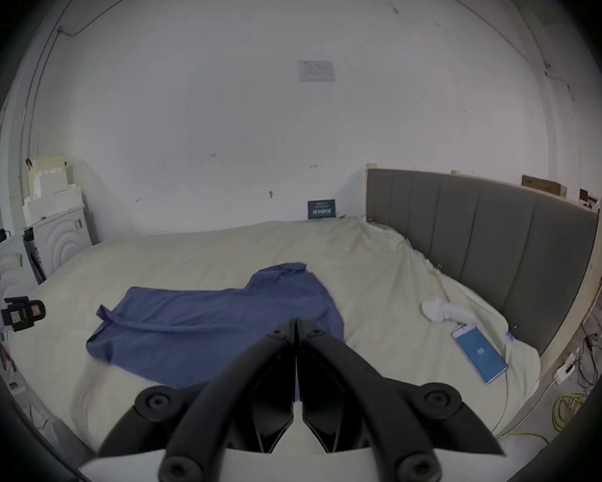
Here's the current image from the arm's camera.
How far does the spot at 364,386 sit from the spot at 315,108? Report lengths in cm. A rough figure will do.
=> The actual distance between the spot at 315,108 and the spot at 364,386 is close to 127 cm.
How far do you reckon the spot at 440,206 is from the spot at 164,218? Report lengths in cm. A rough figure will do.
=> The distance of the spot at 440,206 from the spot at 164,218 is about 150 cm.
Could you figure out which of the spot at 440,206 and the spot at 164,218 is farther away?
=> Looking at the spot at 440,206 and the spot at 164,218, the one further back is the spot at 164,218.
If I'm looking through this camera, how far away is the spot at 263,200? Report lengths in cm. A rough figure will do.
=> Measured from the camera, the spot at 263,200 is 117 cm away.
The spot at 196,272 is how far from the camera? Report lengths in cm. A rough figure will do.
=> The camera is separated from the spot at 196,272 by 63 cm.
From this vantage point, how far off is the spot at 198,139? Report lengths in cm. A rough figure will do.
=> The distance between the camera and the spot at 198,139 comes out to 99 cm.
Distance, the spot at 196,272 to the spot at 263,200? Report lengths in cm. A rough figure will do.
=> Between the spot at 196,272 and the spot at 263,200, the distance is 66 cm.
